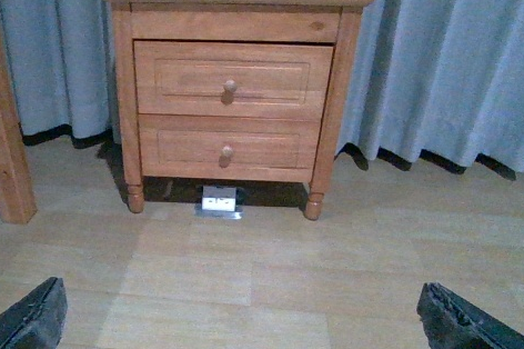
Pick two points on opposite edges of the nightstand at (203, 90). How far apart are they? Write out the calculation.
True size ≈ 43.9 cm
Edges: (118, 87), (344, 96)
Size in the image = √((344 − 118)² + (96 − 87)²) = 226 px
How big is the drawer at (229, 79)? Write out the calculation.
True size ≈ 36.6 cm
Edges: (137, 77), (326, 83)
Size in the image = √((326 − 137)² + (83 − 77)²) = 189 px
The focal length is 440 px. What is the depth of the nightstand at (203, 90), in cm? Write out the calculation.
Depth = focal length × true size / size in the image = 440 × 43.9 / 226 = 85.5 cm
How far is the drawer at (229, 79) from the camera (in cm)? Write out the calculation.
Depth = focal length × true size / size in the image = 440 × 36.6 / 189 = 85.2 cm
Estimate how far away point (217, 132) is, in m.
0.91
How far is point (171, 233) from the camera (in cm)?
99.2
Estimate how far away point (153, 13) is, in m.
0.80
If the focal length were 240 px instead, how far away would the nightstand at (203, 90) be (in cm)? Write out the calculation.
Depth = focal length × true size / size in the image = 240 × 43.9 / 226 = 46.6 cm
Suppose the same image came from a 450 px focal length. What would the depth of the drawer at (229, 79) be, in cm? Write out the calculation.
Depth = focal length × true size / size in the image = 450 × 36.6 / 189 = 87.1 cm
